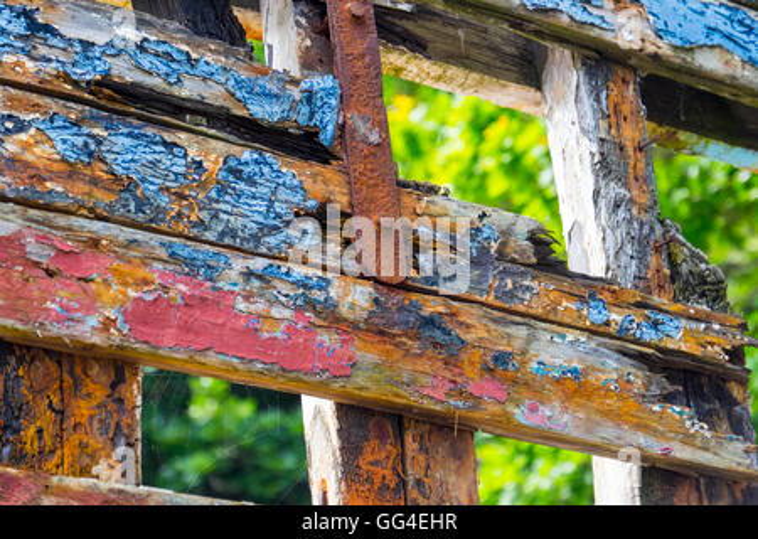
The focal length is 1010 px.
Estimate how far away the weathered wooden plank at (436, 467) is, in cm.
206.4
